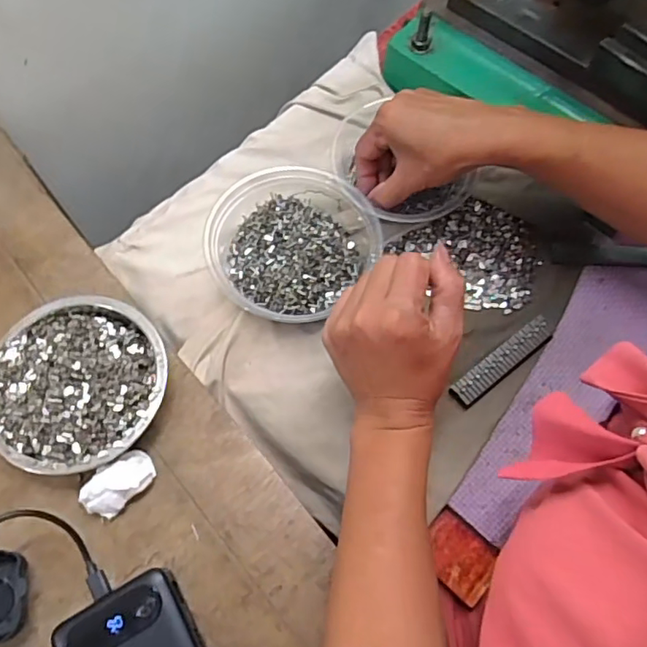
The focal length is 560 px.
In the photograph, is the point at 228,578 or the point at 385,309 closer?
the point at 385,309

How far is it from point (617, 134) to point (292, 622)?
0.385m

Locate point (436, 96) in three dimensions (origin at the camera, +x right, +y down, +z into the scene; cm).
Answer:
(8.4, -16.8, 41.4)

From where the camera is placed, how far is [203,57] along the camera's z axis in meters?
0.677

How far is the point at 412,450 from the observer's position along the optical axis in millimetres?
329

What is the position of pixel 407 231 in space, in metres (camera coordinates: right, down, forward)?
(0.072, -0.079, 0.479)

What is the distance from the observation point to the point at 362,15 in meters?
0.763

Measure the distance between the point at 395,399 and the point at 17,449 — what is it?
24.4cm

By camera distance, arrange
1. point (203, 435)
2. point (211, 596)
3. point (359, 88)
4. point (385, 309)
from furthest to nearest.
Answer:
point (359, 88), point (203, 435), point (211, 596), point (385, 309)

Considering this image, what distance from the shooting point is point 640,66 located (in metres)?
0.425

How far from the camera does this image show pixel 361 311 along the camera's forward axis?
32.2cm

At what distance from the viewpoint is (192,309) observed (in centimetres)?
46.6

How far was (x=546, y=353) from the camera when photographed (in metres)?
0.446

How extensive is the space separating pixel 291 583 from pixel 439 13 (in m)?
0.493

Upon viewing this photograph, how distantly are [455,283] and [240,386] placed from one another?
0.192 m

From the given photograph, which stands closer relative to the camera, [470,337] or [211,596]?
[211,596]

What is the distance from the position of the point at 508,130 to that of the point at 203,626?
378mm

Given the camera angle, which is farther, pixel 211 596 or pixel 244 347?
pixel 244 347

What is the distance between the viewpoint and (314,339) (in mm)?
444

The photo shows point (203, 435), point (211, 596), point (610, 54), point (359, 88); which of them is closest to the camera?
point (211, 596)

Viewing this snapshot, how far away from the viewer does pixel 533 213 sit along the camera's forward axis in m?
0.480

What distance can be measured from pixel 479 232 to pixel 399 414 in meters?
0.208

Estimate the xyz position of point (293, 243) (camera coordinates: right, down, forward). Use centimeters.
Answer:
(-2.4, -6.3, 44.2)
